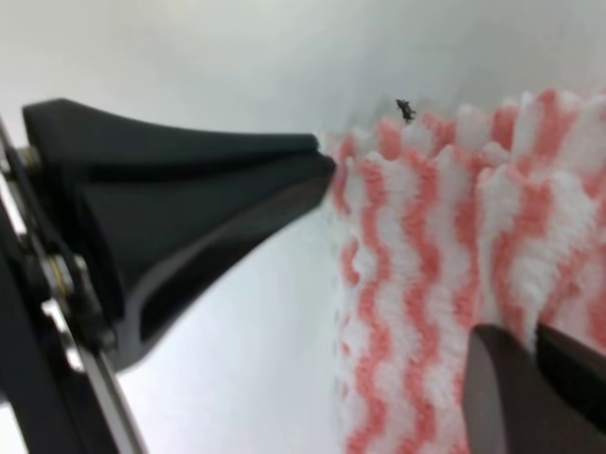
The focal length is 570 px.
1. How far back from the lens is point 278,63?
18 cm.
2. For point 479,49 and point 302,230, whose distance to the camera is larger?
Point 302,230.
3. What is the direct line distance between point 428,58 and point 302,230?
6 cm.
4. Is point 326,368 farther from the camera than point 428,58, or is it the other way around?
Point 326,368.
